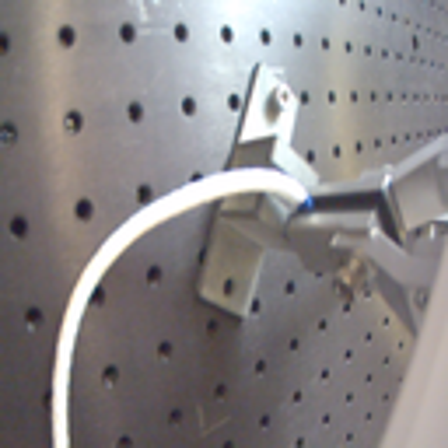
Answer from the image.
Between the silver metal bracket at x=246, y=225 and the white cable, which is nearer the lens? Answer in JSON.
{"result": "white cable"}
